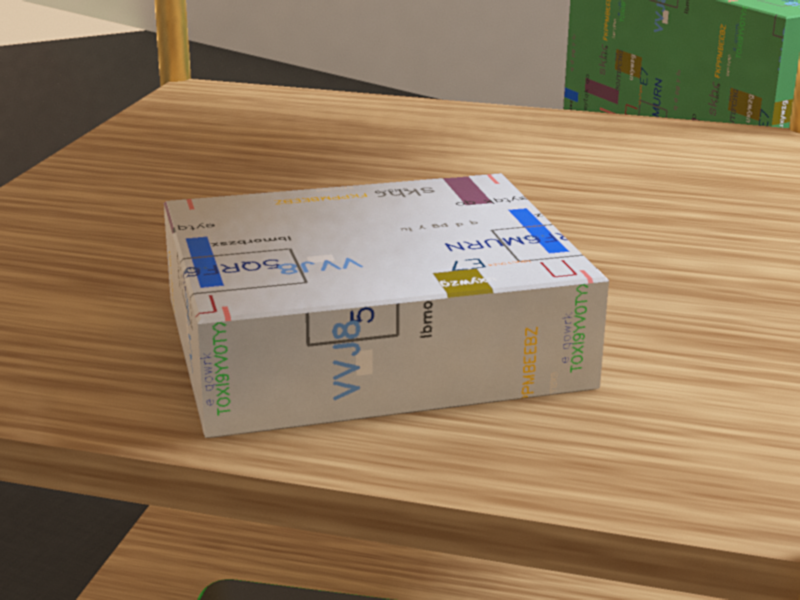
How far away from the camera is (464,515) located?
0.26 m

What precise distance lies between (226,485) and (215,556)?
28.6 centimetres

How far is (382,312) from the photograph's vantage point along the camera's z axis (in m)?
0.28

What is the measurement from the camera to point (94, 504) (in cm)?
60.5

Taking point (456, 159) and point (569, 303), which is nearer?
point (569, 303)

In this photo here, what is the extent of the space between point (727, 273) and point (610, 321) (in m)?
0.05

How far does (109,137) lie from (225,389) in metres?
0.23

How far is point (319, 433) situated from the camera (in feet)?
0.95

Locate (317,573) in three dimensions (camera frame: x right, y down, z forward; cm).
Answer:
(-3.5, 11.5, 54.0)

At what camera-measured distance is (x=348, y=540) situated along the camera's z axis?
0.56 metres

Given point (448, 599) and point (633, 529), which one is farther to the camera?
point (448, 599)

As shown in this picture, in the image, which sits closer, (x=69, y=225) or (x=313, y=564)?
(x=69, y=225)

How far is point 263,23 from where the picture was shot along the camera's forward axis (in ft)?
15.49

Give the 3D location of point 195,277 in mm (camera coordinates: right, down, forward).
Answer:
(-47, -5, 294)

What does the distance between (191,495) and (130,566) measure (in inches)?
11.09

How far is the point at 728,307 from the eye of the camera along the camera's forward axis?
0.35m

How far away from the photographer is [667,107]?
2.230ft

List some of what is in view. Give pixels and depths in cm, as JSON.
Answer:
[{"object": "box", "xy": [377, 302], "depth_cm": 28.3}]
